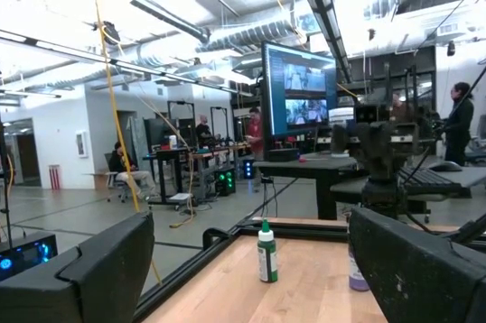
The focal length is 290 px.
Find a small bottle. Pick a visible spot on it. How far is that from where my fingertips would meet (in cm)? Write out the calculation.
Where the fingertips would meet: pixel (249, 216), depth ≈ 11.0 cm
Small bottle: pixel (266, 243), depth ≈ 55.0 cm
Ahead = object depth − fingertip depth = 55.0 − 11.0 = 44.0 cm
Right of the fingertips ≈ 7.4 cm
Down from the fingertips ≈ 12.8 cm
Straight-line distance = √(ahead² + right² + down²) = √(44.0² + 7.4² + 12.8²) = 46.4 cm
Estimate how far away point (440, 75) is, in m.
4.516
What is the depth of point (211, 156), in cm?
455.2
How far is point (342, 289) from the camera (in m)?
0.510
